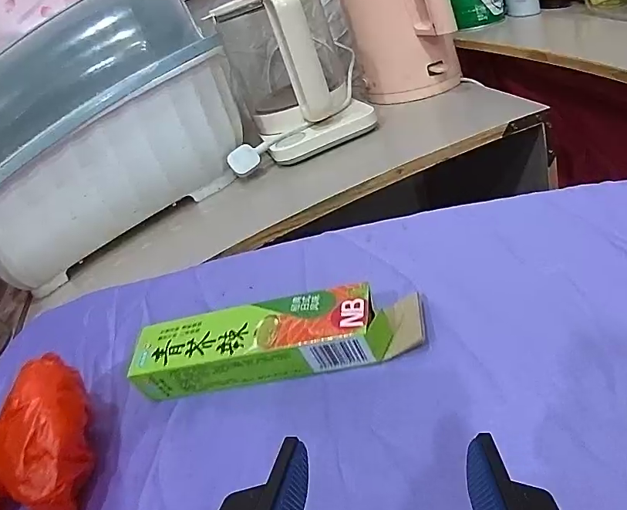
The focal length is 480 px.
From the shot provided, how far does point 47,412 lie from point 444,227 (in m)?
0.266

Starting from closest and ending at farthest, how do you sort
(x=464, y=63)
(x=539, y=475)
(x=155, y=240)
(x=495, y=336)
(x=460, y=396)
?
(x=539, y=475) < (x=460, y=396) < (x=495, y=336) < (x=155, y=240) < (x=464, y=63)

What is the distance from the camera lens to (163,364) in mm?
255

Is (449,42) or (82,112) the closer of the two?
(82,112)

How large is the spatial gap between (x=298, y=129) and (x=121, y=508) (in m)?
0.480

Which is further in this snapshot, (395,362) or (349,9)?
(349,9)

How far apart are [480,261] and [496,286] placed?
0.083ft

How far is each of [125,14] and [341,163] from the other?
0.340 m

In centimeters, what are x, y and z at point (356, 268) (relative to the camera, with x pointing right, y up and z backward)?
(2.7, -0.9, -30.4)

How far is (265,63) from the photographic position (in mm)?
607

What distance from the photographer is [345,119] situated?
57.3cm

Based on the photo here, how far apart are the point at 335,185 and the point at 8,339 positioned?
440 mm

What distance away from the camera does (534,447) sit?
0.169m

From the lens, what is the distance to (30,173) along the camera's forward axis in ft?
1.563

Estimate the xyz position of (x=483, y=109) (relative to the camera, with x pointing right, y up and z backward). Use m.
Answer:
(0.200, 0.186, -0.545)

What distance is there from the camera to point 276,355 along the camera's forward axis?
0.775 ft

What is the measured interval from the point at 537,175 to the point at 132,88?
1.615 ft

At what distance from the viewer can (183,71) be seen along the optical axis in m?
0.496

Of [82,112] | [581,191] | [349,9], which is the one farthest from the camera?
[349,9]

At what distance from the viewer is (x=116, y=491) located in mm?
226

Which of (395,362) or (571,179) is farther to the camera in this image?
(571,179)

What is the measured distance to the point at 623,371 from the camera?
7.04 inches

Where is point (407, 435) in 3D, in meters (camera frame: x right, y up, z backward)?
(0.041, -0.079, -0.197)
